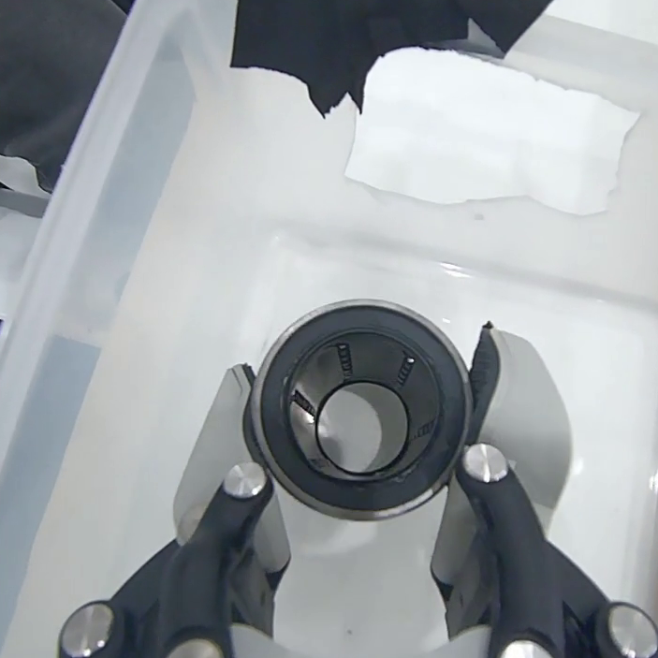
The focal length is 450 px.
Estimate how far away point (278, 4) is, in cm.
9.5
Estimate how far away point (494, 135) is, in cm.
11.6
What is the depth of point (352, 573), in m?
0.16
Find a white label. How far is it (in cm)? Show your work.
Position in the image: (484, 135)
Edges: (364, 106), (616, 174)
Size in the image = √((616 - 364)² + (174 - 106)²) = 261 px
Physical size ≈ 7.1 cm
Distance from the camera = focal length · physical size / size in the image = 450 · 7.1 / 261 = 12.2 cm
